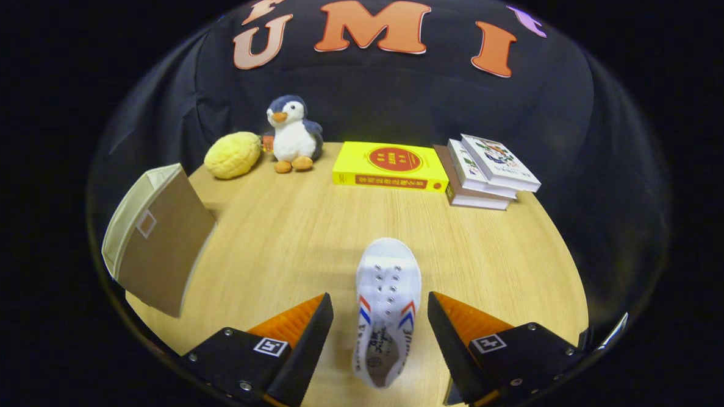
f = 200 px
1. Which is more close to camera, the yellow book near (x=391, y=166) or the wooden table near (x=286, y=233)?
The wooden table is nearer.
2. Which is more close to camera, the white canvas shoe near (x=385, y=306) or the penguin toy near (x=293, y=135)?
The white canvas shoe is nearer.
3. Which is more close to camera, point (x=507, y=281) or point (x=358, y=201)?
Point (x=507, y=281) is nearer.
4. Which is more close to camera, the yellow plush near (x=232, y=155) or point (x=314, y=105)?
The yellow plush near (x=232, y=155) is nearer.
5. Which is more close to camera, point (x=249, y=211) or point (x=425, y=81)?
Point (x=249, y=211) is nearer.
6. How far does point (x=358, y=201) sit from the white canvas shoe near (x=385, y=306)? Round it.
Around 25 centimetres.
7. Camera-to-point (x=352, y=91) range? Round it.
Approximately 57 centimetres.
